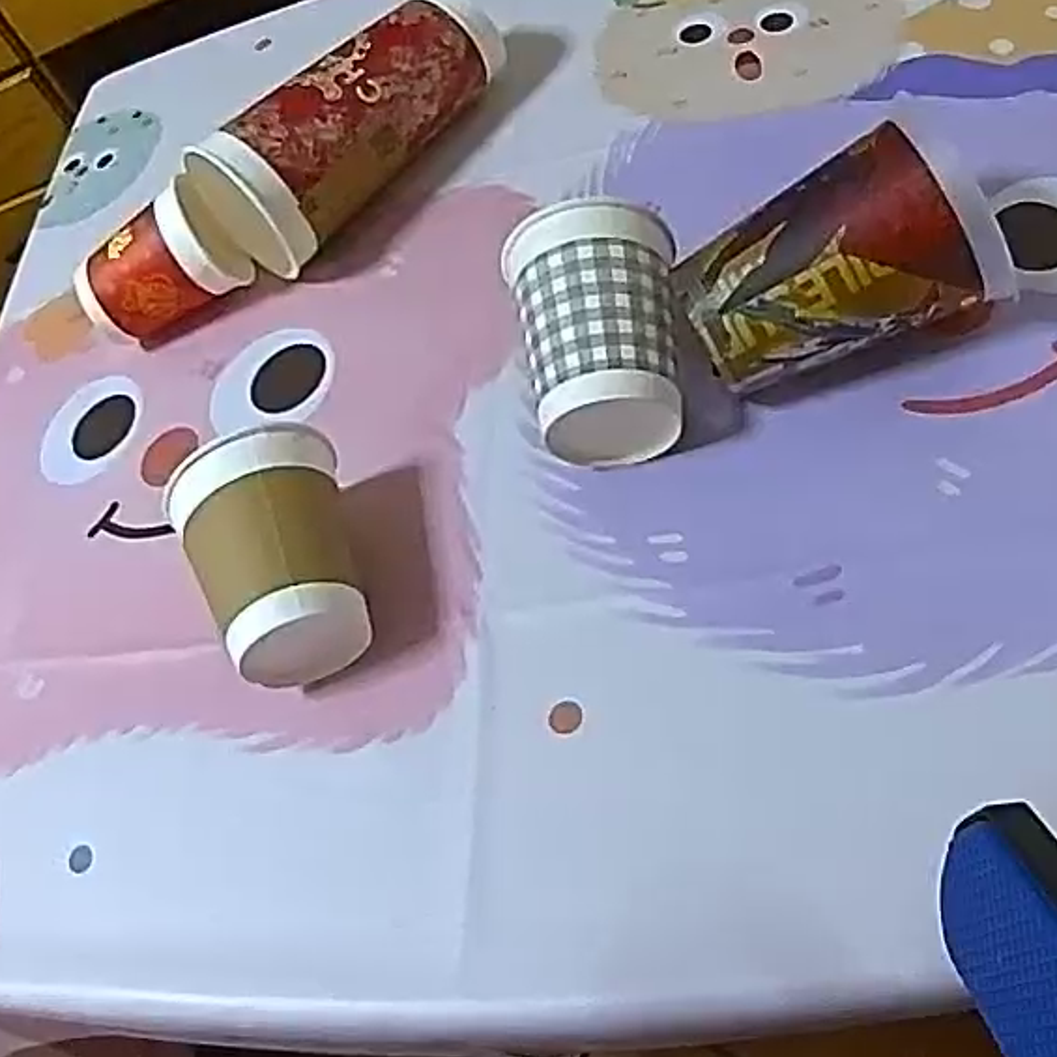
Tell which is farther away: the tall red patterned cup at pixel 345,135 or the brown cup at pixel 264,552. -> The tall red patterned cup
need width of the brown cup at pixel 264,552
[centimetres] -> 6.5 centimetres
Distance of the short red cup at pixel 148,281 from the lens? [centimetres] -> 59.0 centimetres
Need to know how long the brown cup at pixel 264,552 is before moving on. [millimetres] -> 104 millimetres
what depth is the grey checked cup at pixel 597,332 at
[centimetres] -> 43.5 centimetres
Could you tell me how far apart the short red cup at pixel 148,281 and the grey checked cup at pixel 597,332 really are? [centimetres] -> 27.3 centimetres
